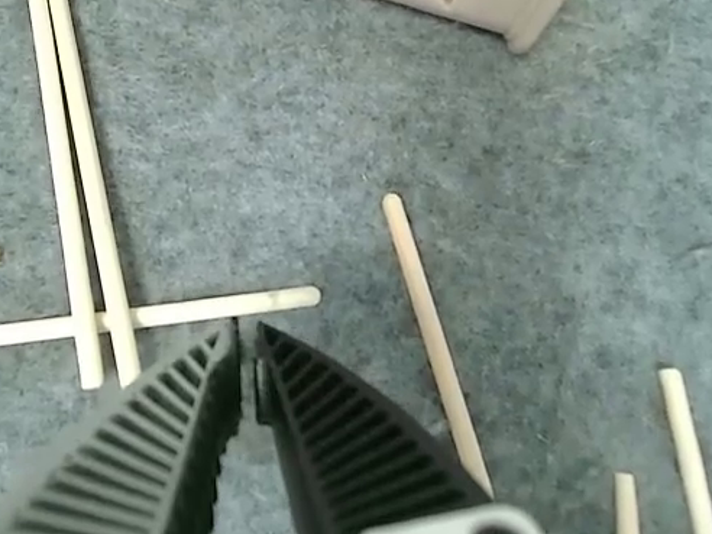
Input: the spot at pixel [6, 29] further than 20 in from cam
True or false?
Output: False.
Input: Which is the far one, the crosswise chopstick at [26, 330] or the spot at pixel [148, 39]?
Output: The spot at pixel [148, 39].
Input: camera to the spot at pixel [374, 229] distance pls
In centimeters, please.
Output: 19.1 cm.
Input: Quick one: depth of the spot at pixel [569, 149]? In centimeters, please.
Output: 20.5 cm.
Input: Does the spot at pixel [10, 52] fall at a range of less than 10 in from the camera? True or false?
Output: True.
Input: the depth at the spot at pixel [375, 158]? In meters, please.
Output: 0.197 m.
